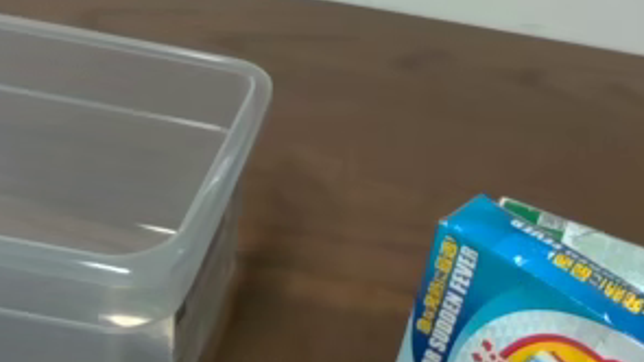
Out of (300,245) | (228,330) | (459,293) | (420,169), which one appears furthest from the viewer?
(420,169)

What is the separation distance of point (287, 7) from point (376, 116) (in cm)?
16.5

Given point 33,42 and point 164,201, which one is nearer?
point 33,42

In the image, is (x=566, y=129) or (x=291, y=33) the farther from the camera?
(x=291, y=33)

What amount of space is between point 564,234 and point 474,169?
10.0 cm

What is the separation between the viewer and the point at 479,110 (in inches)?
18.50

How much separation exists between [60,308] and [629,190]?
1.107ft

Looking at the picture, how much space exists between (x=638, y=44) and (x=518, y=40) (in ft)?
0.312

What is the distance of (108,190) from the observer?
32.7 centimetres

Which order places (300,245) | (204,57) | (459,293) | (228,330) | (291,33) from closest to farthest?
(459,293) < (204,57) < (228,330) < (300,245) < (291,33)

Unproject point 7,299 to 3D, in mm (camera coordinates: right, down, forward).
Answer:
(-95, 36, 221)

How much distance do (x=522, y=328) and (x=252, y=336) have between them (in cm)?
13.5

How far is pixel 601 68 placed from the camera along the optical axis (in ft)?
1.716

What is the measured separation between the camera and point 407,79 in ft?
1.629

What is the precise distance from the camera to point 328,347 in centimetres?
31.0

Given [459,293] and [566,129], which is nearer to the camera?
[459,293]

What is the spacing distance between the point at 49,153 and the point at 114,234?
0.154 feet

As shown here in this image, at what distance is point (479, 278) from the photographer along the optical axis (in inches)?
8.68

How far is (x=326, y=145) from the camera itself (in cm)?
43.0

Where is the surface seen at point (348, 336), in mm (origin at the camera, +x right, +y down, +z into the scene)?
(12, 69, 315)

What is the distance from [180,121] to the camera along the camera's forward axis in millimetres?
300

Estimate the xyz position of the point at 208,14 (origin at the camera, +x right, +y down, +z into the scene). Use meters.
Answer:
(-0.085, -0.127, 0.547)

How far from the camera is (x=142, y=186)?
12.66 inches
